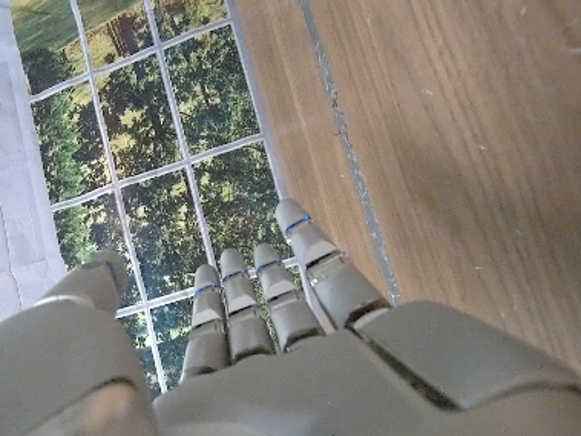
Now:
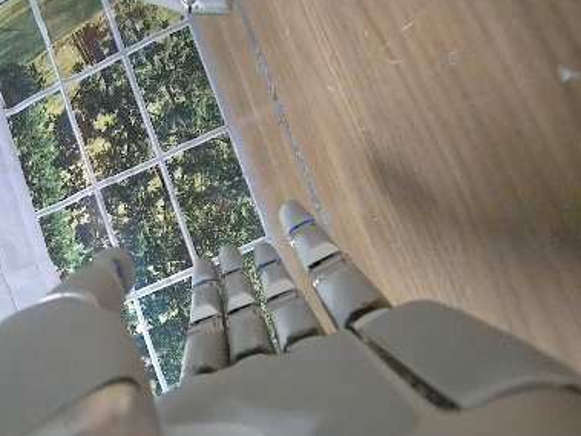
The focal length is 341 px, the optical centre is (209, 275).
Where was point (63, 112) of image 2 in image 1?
[90, 104]
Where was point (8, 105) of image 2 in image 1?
[33, 91]
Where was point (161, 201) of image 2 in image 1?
[184, 208]
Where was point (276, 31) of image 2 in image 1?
[351, 22]
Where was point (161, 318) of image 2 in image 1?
[173, 333]
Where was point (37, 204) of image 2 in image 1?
[53, 198]
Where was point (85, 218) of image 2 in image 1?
[101, 217]
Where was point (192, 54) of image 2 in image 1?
[232, 54]
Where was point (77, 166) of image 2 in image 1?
[99, 161]
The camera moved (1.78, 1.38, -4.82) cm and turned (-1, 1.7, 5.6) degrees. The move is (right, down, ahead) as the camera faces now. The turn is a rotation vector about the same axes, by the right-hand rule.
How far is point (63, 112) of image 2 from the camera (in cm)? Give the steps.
In image 1: (90, 104)
Lens distortion: small, but non-square pixels can throw off triangulation
Estimated depth ≈ 65.1 cm
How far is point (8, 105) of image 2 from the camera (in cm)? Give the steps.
In image 1: (33, 91)
Lens distortion: small, but non-square pixels can throw off triangulation
Estimated depth ≈ 66.6 cm
